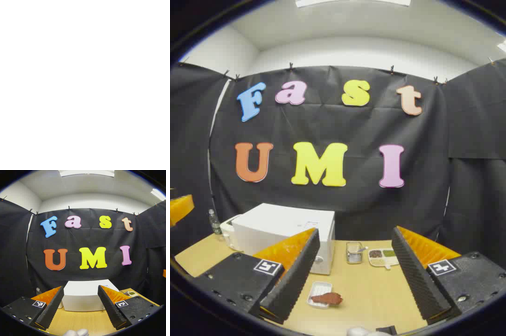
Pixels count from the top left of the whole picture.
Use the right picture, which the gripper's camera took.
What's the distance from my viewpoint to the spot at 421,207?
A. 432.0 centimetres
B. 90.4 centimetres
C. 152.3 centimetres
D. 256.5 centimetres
B
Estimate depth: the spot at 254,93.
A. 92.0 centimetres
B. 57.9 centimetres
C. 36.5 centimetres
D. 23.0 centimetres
A
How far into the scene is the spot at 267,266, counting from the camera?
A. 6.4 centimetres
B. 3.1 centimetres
A
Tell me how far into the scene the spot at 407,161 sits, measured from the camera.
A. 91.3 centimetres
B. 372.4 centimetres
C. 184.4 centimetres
A
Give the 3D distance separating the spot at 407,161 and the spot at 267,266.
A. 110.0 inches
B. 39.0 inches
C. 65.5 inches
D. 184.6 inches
B
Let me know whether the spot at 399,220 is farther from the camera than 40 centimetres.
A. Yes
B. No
A
